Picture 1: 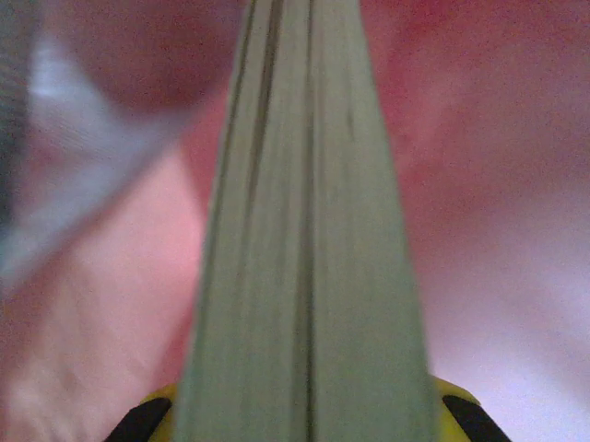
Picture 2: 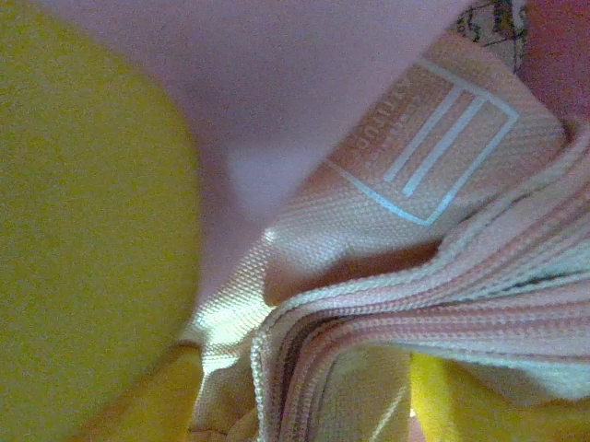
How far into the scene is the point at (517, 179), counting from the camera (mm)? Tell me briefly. Around 79 mm.
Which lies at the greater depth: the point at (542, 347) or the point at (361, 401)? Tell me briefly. Probably the point at (361, 401).
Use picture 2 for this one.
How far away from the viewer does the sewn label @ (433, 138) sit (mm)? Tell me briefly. Approximately 83 mm.
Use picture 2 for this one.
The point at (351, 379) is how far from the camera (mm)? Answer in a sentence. The point at (351, 379) sits about 92 mm away.
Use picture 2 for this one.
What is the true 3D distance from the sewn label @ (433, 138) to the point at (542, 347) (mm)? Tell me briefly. Estimated: 48 mm.
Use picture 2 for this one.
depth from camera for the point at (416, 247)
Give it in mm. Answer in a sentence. That's 87 mm.
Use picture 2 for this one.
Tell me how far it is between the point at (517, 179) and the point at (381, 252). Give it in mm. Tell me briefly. 34 mm or so.
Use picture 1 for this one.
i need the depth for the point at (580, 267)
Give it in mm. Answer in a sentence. It's roughly 175 mm from the lens.
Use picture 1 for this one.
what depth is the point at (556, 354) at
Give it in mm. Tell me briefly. 183 mm from the camera.
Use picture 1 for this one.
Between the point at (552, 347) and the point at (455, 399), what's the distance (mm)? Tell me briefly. approx 164 mm
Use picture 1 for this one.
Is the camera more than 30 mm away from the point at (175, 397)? Yes.
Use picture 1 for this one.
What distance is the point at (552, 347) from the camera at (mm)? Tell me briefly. 184 mm, roughly.
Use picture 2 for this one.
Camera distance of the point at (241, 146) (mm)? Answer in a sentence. The point at (241, 146) sits about 99 mm away.
